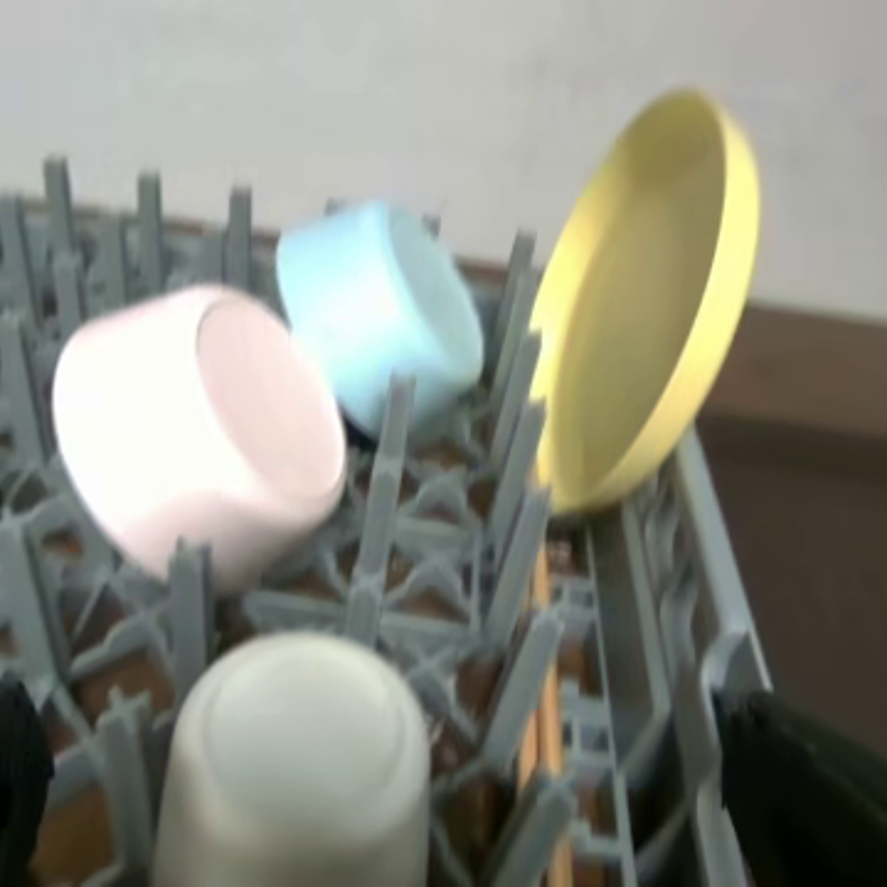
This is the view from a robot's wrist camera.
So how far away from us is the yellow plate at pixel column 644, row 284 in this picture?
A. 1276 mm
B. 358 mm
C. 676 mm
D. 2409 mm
B.
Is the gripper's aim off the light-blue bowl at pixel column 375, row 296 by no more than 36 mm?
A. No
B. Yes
B.
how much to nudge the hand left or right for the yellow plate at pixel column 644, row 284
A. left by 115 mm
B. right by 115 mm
B.
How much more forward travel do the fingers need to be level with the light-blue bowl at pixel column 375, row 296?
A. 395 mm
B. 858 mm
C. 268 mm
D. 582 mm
C.
